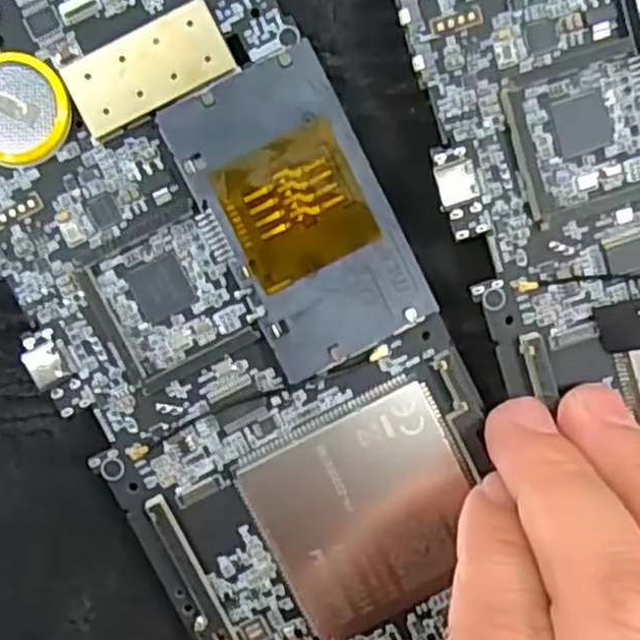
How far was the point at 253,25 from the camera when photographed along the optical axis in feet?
0.47

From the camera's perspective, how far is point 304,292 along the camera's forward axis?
143mm

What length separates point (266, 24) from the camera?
14.3cm

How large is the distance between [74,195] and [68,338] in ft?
0.09

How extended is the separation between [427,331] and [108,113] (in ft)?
0.24

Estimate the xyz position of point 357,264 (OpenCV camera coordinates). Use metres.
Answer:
(0.007, -0.011, 0.145)

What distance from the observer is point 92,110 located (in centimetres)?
13.6

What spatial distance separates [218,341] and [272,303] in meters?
0.01

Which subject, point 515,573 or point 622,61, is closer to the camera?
point 515,573

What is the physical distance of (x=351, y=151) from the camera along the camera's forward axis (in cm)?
14.3

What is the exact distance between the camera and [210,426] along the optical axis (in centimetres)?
14.6

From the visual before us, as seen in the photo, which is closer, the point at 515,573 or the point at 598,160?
the point at 515,573

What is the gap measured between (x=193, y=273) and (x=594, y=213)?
79 millimetres

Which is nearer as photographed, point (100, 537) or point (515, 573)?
point (515, 573)

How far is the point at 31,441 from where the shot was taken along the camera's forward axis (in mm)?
150

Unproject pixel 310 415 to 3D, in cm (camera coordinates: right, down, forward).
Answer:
(-0.2, 1.9, 14.9)

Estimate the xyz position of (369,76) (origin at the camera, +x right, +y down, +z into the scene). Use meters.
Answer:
(0.010, -0.049, 0.154)

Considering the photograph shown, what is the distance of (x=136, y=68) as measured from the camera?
5.39 inches

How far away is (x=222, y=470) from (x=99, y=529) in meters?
0.03

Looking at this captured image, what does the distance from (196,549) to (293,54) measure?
0.317 ft

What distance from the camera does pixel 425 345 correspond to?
15.2 cm
